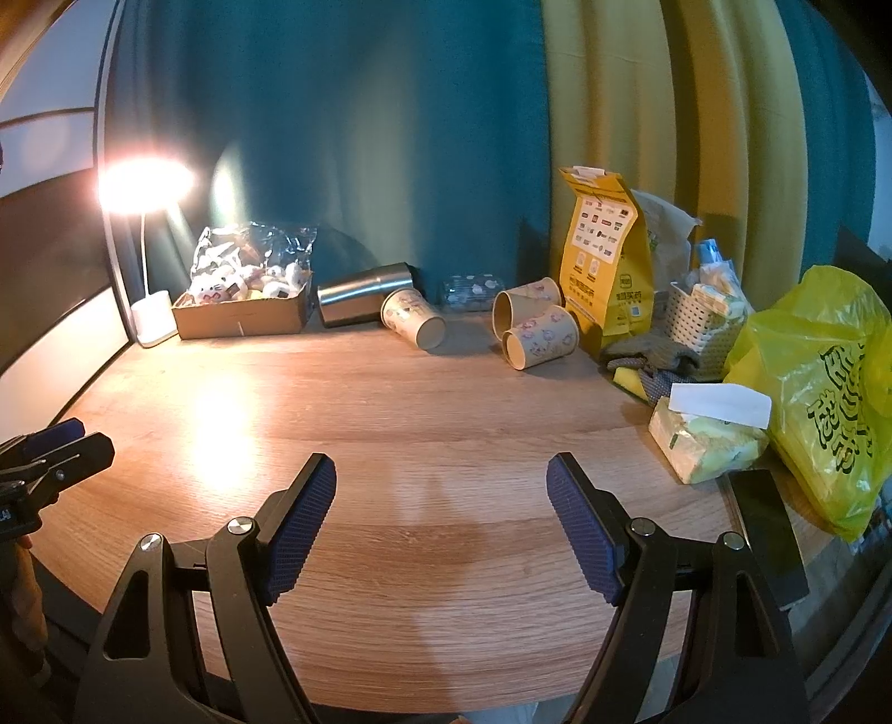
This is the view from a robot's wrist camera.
Which should you avoid if you want the smaller object, the yellow paper bag near <605, 262> or the paper cup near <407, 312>?
The yellow paper bag
At the same range, which of the paper cup or the yellow paper bag near <605, 262> would return more points to a depth camera?
The yellow paper bag
Which half of the photo should I crop off to remove the yellow paper bag near <605, 262>, left or right?
Right
If someone blew on the white basket near <689, 323> from the side facing away from the middle of the photo, which way would it drift in the image, left or right?
Left
